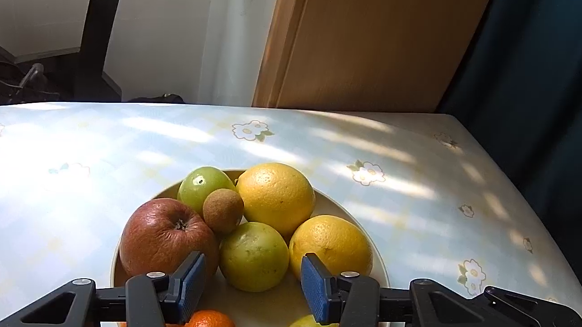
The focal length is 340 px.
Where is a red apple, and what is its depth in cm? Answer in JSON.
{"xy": [163, 229], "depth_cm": 18.5}
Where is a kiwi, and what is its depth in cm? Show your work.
Location: (224, 207)
Edge pixels: (223, 188), (223, 234)
Size in pixels = 234 − 188 = 46 px
True size ≈ 2.9 cm
Depth = focal length × true size / size in pixels = 340 × 2.9 / 46 = 21.4 cm
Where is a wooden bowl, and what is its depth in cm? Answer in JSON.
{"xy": [261, 315], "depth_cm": 21.9}
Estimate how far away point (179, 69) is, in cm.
99.4
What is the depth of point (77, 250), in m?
0.227
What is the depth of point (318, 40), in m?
0.387
